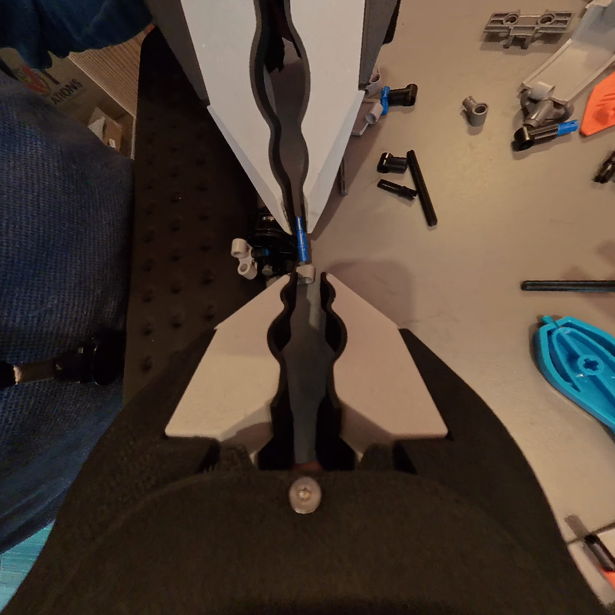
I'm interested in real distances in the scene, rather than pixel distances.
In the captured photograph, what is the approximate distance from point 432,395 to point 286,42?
0.883 feet

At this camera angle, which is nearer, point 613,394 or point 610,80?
point 613,394

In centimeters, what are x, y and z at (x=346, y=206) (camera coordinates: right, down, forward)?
(2.3, -6.1, 16.5)

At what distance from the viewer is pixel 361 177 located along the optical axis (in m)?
0.166

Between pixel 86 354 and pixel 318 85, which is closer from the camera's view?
pixel 318 85

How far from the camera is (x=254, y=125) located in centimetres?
11.2

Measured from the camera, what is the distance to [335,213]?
0.167 m

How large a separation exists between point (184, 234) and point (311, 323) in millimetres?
101

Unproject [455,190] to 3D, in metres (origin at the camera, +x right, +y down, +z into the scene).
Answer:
(0.078, -0.062, 0.145)

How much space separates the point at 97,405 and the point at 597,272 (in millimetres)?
271

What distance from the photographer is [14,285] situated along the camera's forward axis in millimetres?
135

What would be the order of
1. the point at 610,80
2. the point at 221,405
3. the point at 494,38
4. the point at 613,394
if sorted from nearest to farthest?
the point at 221,405, the point at 613,394, the point at 610,80, the point at 494,38

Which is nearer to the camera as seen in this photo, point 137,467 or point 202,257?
point 137,467

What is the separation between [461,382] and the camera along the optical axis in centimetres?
7.6

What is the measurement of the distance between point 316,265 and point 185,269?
0.081m

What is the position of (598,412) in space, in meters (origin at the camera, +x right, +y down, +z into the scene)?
(0.104, 0.037, 0.101)

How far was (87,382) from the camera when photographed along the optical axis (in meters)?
0.160

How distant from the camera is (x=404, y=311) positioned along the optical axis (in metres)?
0.142

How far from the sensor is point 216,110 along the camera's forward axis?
11.0 centimetres

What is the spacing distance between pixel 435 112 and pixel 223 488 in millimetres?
201

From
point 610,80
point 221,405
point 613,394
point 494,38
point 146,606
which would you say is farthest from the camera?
point 494,38

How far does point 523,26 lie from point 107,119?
2.684 meters

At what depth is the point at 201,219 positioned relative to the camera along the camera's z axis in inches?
6.90
